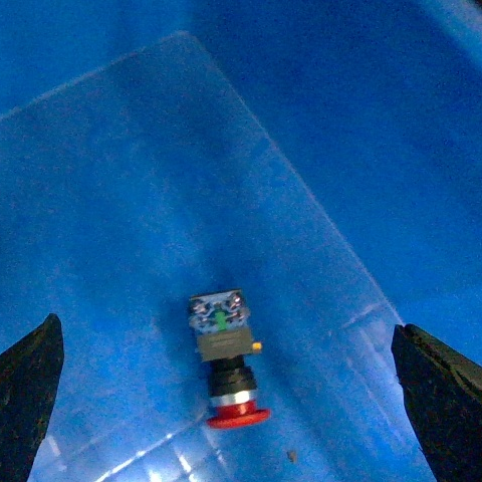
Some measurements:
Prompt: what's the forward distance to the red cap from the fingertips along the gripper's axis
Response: about 7 cm

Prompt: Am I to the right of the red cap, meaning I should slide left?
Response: nope

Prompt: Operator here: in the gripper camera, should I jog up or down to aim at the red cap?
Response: down

